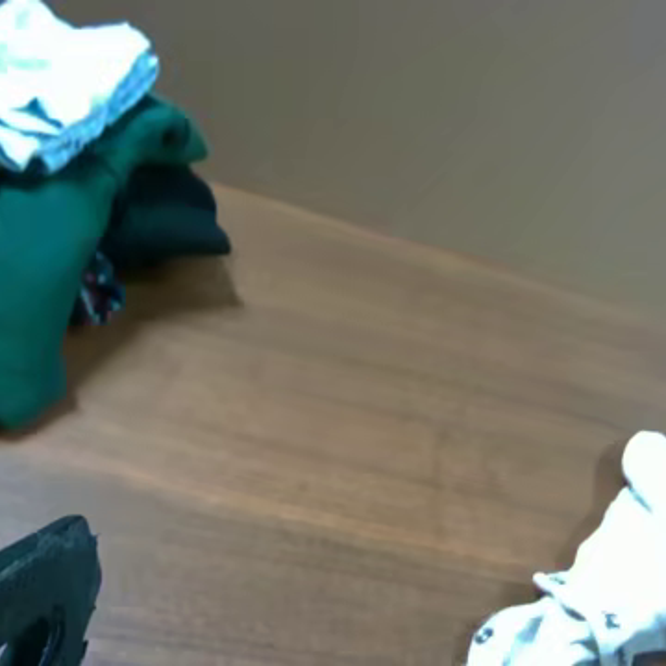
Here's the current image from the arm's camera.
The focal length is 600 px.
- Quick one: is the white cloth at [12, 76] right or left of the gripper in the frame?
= left
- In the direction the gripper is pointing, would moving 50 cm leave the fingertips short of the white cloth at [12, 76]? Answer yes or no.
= No.
